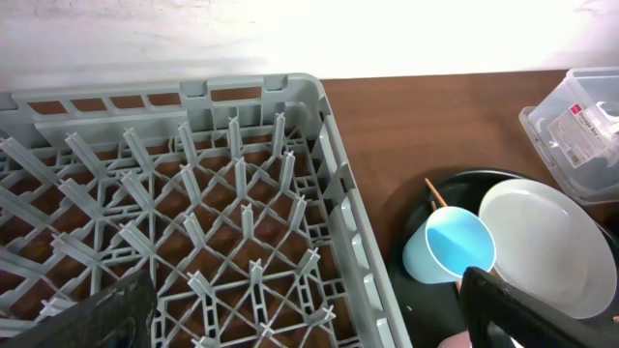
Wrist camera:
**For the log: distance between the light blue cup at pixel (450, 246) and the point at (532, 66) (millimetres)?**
~503 mm

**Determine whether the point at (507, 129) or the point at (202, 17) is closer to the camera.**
The point at (202, 17)

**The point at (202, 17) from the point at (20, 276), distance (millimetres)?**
~349 mm

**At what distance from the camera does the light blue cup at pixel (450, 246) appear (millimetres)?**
~350 mm

